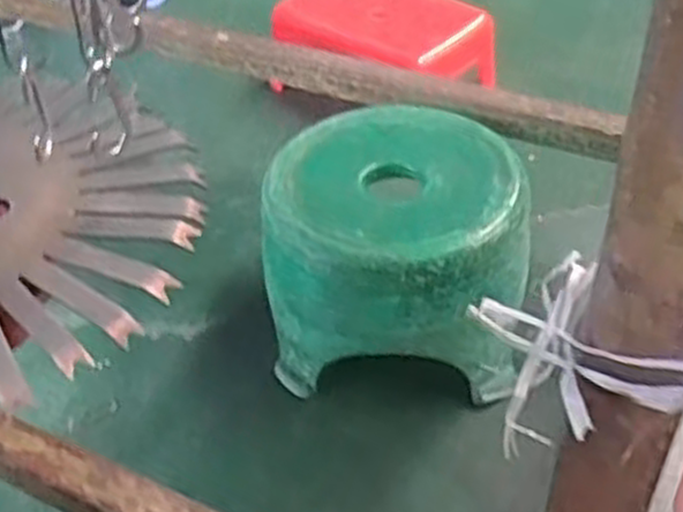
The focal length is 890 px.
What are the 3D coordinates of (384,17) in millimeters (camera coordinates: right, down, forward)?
(50, -274, 1030)

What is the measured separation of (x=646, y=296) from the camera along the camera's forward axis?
0.723ft

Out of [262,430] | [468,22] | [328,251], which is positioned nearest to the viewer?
[328,251]

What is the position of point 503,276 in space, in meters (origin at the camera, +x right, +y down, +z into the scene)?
(0.126, 0.016, 0.697)

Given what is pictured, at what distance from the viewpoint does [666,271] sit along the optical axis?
0.212 m

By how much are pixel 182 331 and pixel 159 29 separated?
308mm

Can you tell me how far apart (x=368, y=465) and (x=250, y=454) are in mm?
96

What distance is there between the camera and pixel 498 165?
0.716 meters

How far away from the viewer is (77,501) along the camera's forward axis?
1.673ft

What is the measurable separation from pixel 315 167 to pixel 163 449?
263 mm

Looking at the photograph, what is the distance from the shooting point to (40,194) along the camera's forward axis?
349 mm

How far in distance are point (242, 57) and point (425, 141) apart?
9.05 inches

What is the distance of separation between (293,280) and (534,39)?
1.956ft

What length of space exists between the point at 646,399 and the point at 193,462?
1.784 feet

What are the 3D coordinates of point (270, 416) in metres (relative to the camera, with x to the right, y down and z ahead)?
(-0.060, 0.135, 0.750)

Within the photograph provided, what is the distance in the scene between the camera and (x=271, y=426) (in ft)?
2.445

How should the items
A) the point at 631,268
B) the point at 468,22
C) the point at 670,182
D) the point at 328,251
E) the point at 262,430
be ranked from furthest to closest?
the point at 468,22 > the point at 262,430 > the point at 328,251 > the point at 631,268 > the point at 670,182

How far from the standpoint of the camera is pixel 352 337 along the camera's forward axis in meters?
0.692

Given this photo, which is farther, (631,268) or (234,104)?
(234,104)

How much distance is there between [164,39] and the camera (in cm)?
89.8

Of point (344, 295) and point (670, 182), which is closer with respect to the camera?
point (670, 182)

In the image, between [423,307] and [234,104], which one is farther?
[234,104]

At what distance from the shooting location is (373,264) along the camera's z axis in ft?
2.124
